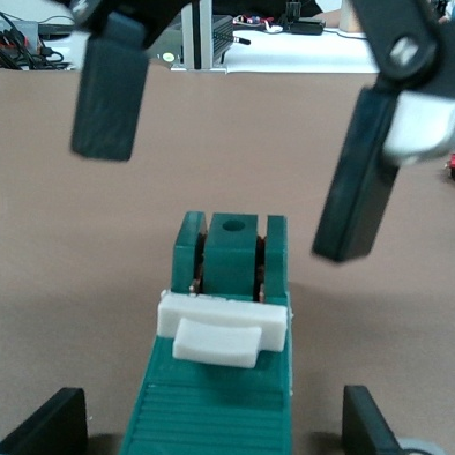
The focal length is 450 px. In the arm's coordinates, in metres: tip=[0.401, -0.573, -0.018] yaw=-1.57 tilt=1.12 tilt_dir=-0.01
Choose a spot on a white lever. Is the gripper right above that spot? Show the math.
White lever: at (218, 332)
Where the gripper would land: (212, 413)
Error right in the image ~ 0.004 m
Error up in the image ~ -0.013 m (measured parallel to the ground, though from here the point appears above the landing spot)
Image right, in the arm's axes = (cos(yaw), sin(yaw)) = (cos(-1.57), sin(-1.57)) = (0.001, -1.000)
Image up, in the arm's axes = (-sin(yaw), cos(yaw)) = (1.000, 0.001)
Move = error right * image right + error up * image up = 0.004 * (0.001, -1.000) + (-0.013) * (1.000, 0.001) = (-0.013, -0.004) m
Target = tip + move = (0.401, -0.573) + (-0.013, -0.004) = (0.388, -0.577) m
Distance to move = sqrt((-0.013)**2 + (-0.004)**2) = 0.014 m
Lined up (within 0.02 m)? 0.014 < 0.02, so yes
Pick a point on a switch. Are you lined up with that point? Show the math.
Switch: at (214, 407)
Where the gripper would land: (212, 413)
Error right in the image ~ 0.003 m
Error up in the image ~ -0.028 m
Image right, in the arm's axes = (cos(yaw), sin(yaw)) = (cos(-1.57), sin(-1.57)) = (0.001, -1.000)
Image up, in the arm's axes = (-sin(yaw), cos(yaw)) = (1.000, 0.001)
Move = error right * image right + error up * image up = 0.003 * (0.001, -1.000) + (-0.028) * (1.000, 0.001) = (-0.028, -0.003) m
Target = tip + move = (0.401, -0.573) + (-0.028, -0.003) = (0.373, -0.576) m
Distance to move = sqrt((-0.028)**2 + (-0.003)**2) = 0.028 m
Lined up (within 0.02 m)? 0.028 >= 0.02, so no
